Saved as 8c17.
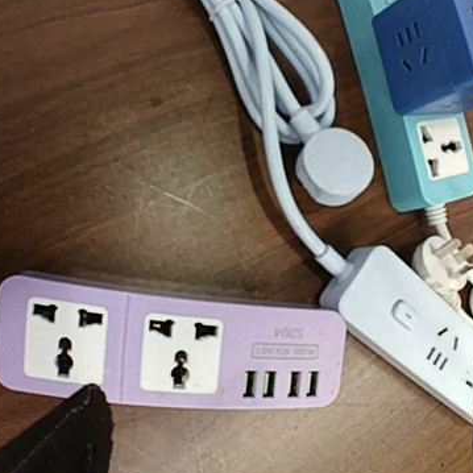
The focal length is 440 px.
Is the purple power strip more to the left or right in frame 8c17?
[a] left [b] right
a
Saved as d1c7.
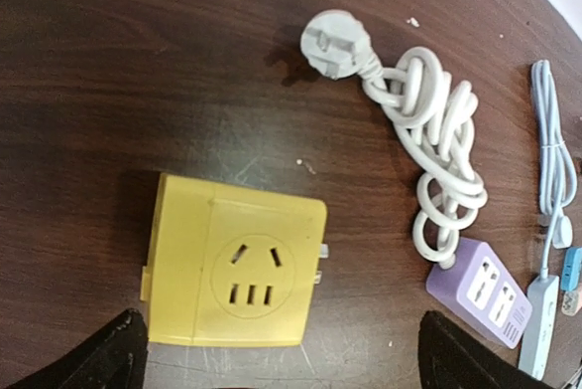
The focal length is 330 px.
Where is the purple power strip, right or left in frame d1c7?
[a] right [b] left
a
